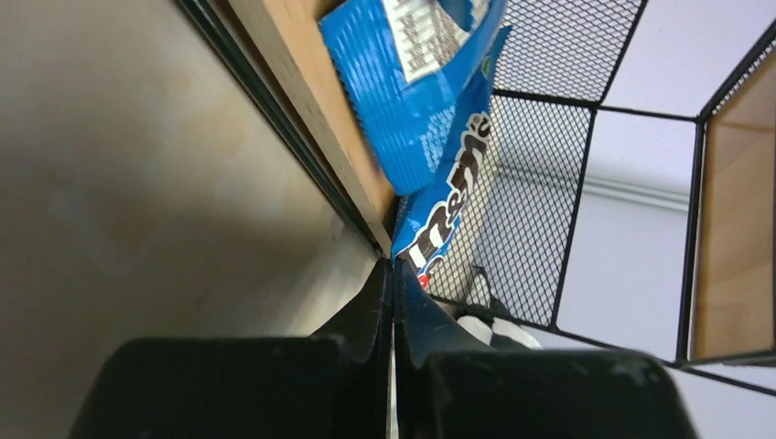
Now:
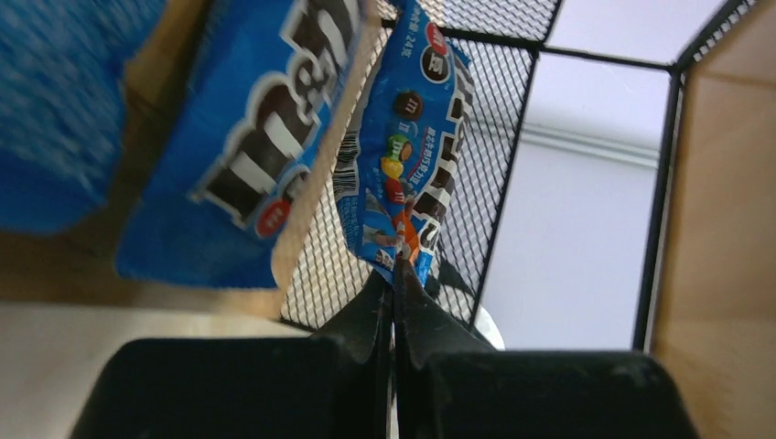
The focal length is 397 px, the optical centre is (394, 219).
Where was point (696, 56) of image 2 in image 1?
[714, 110]
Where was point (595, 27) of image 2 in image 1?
[632, 89]
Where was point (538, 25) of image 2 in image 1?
[598, 87]
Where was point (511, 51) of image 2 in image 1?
[576, 110]
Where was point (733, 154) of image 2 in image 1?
[743, 173]
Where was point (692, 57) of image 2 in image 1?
[711, 111]
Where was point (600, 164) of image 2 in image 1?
[642, 210]
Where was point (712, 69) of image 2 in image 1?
[726, 120]
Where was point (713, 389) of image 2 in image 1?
[739, 323]
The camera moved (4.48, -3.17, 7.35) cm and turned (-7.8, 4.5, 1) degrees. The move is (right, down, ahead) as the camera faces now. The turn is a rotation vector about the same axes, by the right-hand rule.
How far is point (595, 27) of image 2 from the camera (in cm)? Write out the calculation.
In image 1: (632, 89)
Lens distortion: small
Corrected for the turn = (632, 89) rotated by (7.8, -4.5, -1) degrees = (600, 29)
Disparity in x = 600 - 595 = 5 px, too small to triangulate
Depth ≈ 44.3 cm
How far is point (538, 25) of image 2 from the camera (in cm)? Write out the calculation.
In image 1: (598, 87)
Lens distortion: small
Corrected for the turn = (598, 87) rotated by (7.8, -4.5, -1) degrees = (567, 27)
Disparity in x = 567 - 538 = 29 px
Pixels from centre = 567 - 394 = 173 px
Depth = (focal length × move right - pixels from centre × move ahead) / disparity = (397 × 4.48 - 173 × 7.35) / 29 = (1778.56 - 1271.55) / 29 = 507.01 / 29 = 17.5 cm
